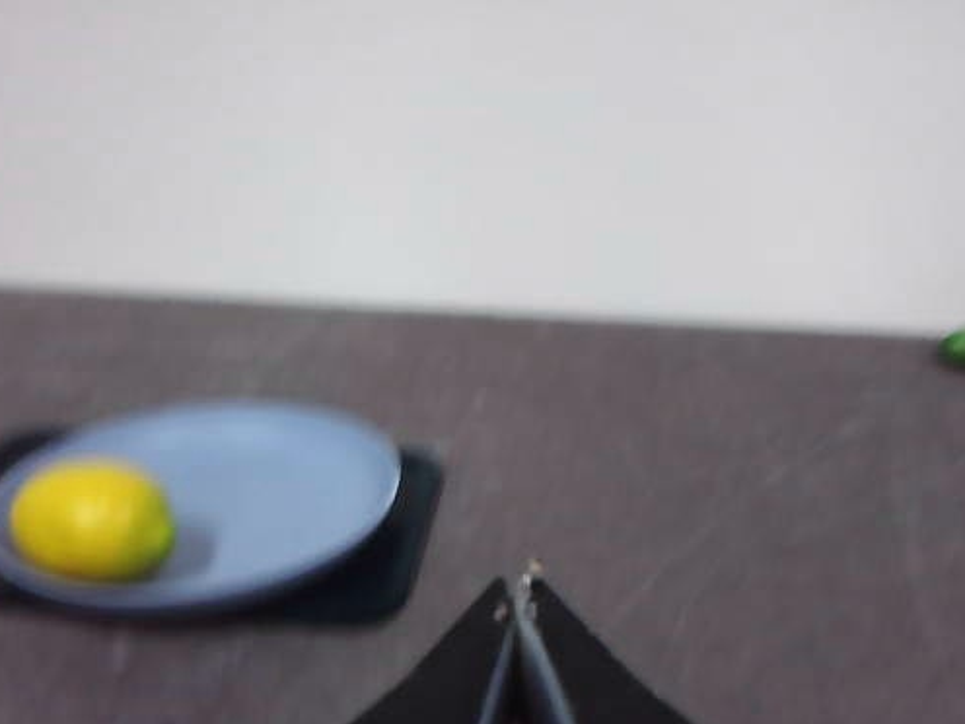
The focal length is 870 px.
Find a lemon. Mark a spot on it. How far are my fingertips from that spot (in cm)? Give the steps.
Where the fingertips would meet: pixel (524, 642), depth ≈ 12.3 cm
Lemon: pixel (90, 522), depth ≈ 37.8 cm
Forward = object depth - fingertip depth = 37.8 - 12.3 = 25.5 cm
Right of the fingertips ≈ -18.4 cm
Down from the fingertips ≈ 1.0 cm
Distance = sqrt(forward^2 + right^2 + down^2) = sqrt(25.5^2 + (-18.4)^2 + 1.0^2) = 31.5 cm
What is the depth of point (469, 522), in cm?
48.7
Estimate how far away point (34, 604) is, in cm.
41.1
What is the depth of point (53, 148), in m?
0.757
